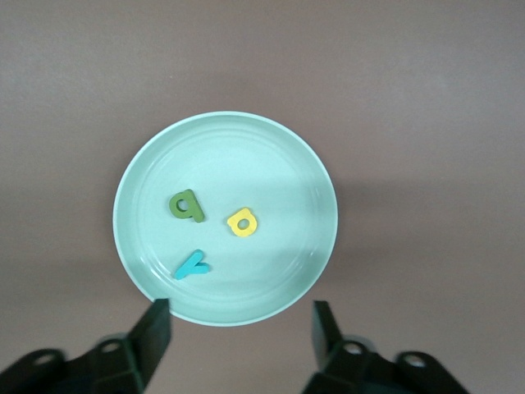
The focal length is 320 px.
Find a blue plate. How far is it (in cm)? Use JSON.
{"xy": [239, 160], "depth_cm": 29.1}
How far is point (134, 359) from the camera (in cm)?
11.2
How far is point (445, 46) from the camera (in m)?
0.30
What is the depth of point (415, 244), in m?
0.34
